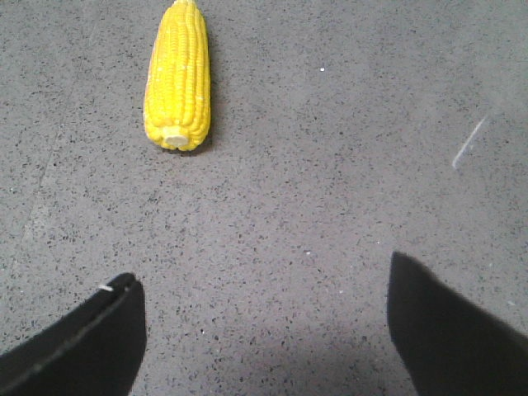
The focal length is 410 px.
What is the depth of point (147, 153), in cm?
32.9
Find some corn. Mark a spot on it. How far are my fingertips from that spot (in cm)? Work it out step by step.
Where the fingertips would meet: at (271, 299), depth ≈ 11.7 cm
Corn: at (177, 76), depth ≈ 31.7 cm
Forward = object depth − fingertip depth = 31.7 − 11.7 = 20.0 cm
Right of the fingertips ≈ -6.8 cm
Down from the fingertips ≈ -11.9 cm
Distance = √(forward² + right² + down²) = √(20.0² + (-6.8)² + (-11.9)²) = 24.2 cm
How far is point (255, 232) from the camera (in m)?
0.297
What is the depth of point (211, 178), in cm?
32.1
